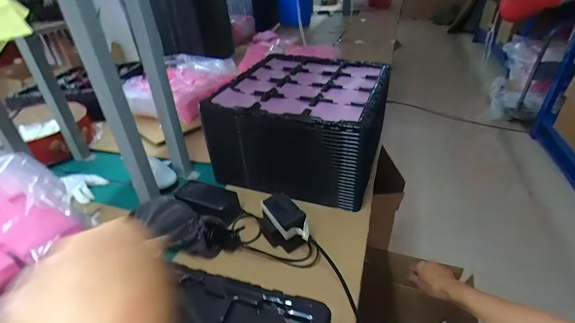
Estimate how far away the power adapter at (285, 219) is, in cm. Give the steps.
Edge pixels: (286, 194), (286, 252)
Actual size ≈ 9.9 cm
Size in pixels = 252 - 194 = 58 px
Focal length ≈ 300 px
Depth = focal length × actual size / size in pixels = 300 × 9.9 / 58 = 51.2 cm
